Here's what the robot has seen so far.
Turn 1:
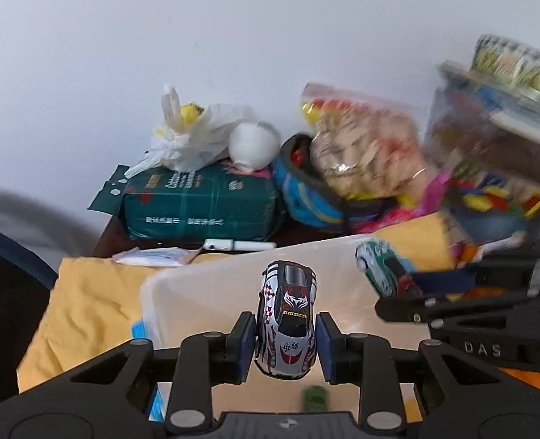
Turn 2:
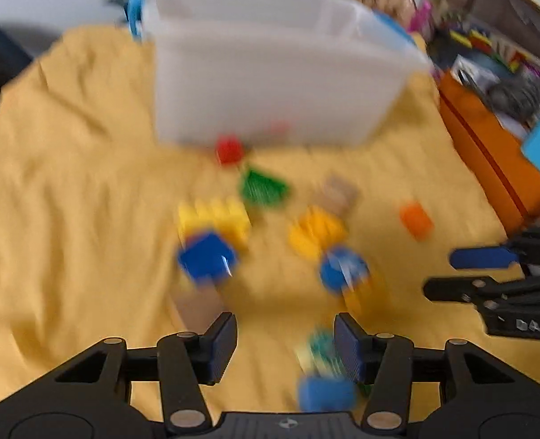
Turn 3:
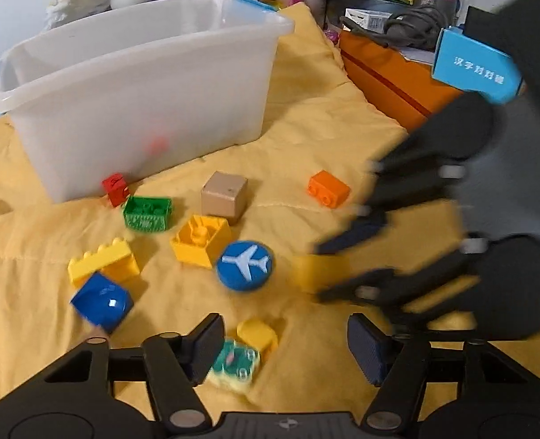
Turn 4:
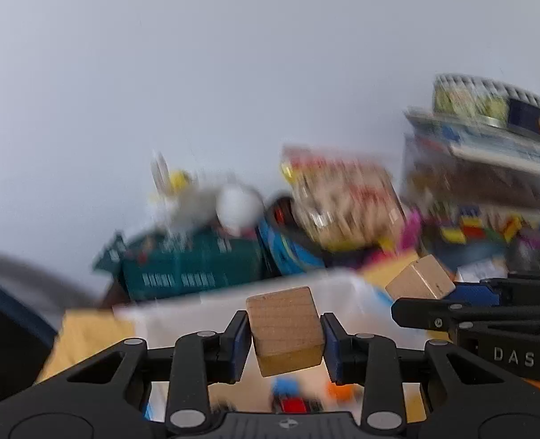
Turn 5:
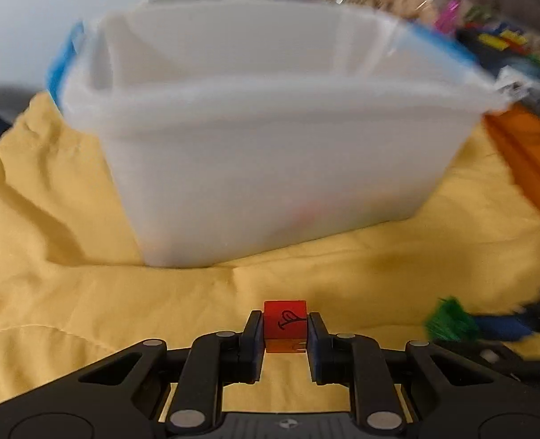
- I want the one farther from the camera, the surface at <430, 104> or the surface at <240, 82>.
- The surface at <430, 104> is more distant.
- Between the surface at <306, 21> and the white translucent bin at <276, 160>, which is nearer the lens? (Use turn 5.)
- It's the white translucent bin at <276, 160>.
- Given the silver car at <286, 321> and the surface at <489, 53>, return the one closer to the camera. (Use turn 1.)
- That's the silver car at <286, 321>.
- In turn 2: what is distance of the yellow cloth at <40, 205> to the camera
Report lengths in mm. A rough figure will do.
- Maybe 224 millimetres.
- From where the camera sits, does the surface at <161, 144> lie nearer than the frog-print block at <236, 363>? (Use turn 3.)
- No.
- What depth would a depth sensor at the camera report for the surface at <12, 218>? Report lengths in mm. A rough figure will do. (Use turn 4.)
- Maybe 698 millimetres.
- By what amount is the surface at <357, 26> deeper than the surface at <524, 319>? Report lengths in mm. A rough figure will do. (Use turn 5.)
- It's 130 millimetres deeper.
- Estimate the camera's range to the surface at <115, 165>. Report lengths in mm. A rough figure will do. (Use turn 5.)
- Somewhere near 146 millimetres.
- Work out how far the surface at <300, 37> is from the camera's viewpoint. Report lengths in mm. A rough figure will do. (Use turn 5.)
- 279 millimetres.
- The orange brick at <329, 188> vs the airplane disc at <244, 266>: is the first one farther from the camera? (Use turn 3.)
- Yes.
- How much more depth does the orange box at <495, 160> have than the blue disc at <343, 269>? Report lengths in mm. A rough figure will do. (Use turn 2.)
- 138 millimetres.
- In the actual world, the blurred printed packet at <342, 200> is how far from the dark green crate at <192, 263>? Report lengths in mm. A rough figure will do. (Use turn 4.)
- That's roughly 300 millimetres.
